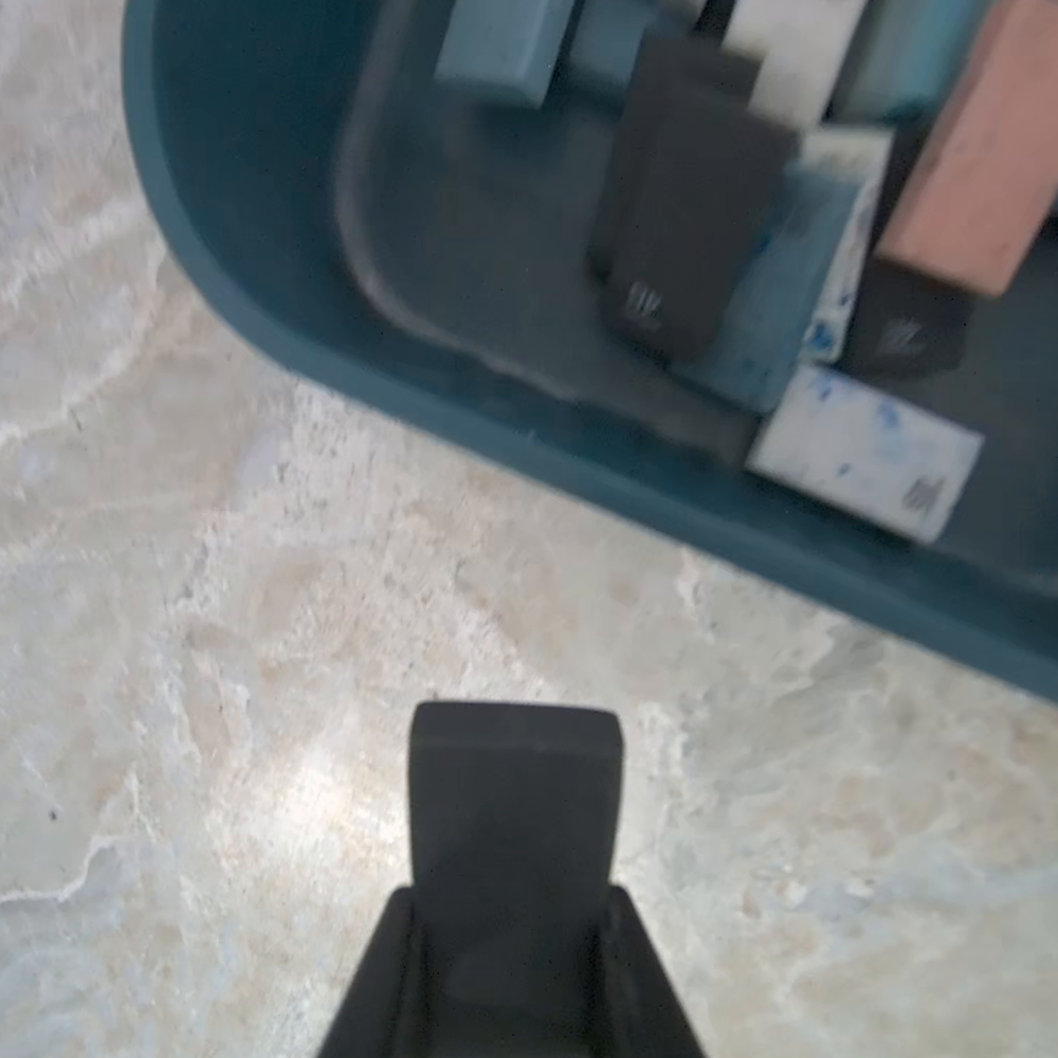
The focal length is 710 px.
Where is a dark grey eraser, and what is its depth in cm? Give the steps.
Location: (721, 148)
Edges: (637, 203), (755, 250)
Span in pixels = √((755 − 637)² + (250 − 203)²) = 127 px
Physical span ≈ 2.5 cm
Depth = focal length × physical span ÷ span in pixels = 710 × 2.5 ÷ 127 = 14.0 cm
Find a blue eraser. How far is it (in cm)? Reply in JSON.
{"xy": [515, 69], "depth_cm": 14.3}
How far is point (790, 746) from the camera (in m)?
0.181
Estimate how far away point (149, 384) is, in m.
0.189
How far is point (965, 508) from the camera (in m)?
0.168
